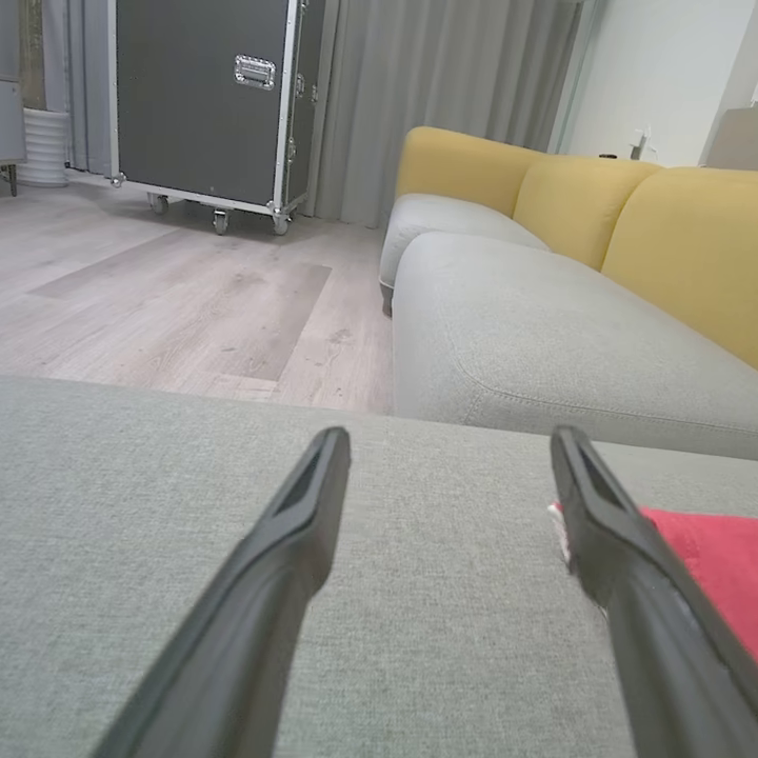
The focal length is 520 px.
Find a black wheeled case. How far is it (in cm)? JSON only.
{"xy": [204, 94], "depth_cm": 210.8}
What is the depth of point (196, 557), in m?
0.21
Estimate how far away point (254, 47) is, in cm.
205.3
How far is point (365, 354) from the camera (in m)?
1.46
